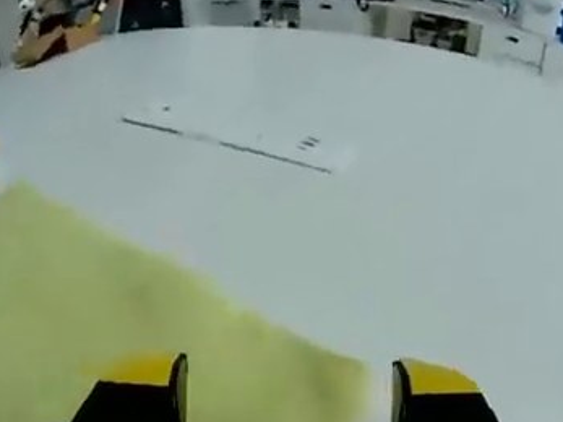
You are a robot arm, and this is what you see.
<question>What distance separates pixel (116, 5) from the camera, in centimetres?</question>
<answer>Roughly 111.9 cm</answer>
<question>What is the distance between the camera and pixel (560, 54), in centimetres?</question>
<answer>Roughly 130.2 cm</answer>
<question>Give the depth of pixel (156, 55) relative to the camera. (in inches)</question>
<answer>Roughly 26.9 in</answer>
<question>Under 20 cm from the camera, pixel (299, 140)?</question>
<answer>No</answer>
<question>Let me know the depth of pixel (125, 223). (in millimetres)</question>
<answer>Roughly 240 mm</answer>
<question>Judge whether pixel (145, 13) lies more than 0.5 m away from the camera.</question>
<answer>Yes</answer>
